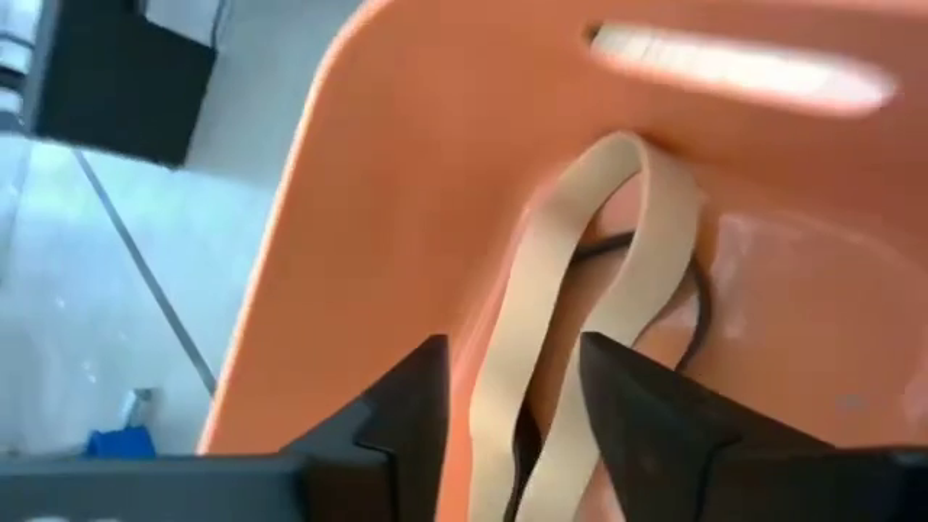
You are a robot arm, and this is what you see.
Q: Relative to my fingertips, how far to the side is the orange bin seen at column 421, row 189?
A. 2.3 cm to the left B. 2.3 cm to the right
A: A
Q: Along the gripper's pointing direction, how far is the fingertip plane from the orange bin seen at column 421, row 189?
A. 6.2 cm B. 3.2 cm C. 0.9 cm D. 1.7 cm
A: B
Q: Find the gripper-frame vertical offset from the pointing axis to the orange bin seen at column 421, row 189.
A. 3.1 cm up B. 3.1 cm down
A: A
